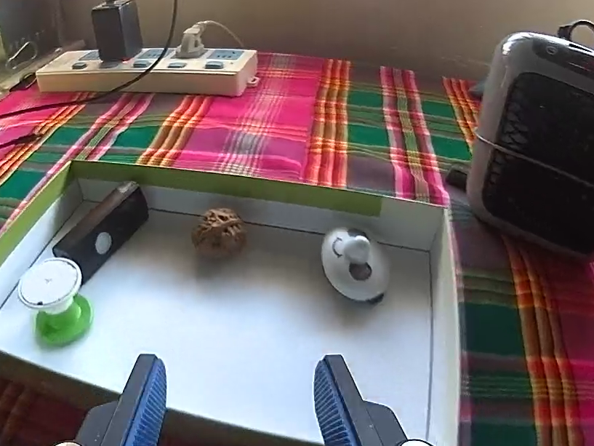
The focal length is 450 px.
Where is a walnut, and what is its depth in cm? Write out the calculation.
Pixel: (219, 233)
Edge pixels: (191, 234), (246, 234)
Apparent span = 246 − 191 = 55 px
Real span ≈ 2.9 cm
Depth = focal length × real span / apparent span = 450 × 2.9 / 55 = 23.7 cm
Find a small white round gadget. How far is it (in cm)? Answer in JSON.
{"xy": [353, 265], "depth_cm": 21.9}
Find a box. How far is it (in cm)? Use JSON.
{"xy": [446, 349], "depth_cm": 17.8}
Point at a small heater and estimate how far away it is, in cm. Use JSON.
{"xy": [566, 145], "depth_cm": 19.5}
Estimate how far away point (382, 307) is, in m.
0.222
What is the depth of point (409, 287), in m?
0.230
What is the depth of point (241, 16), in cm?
54.2
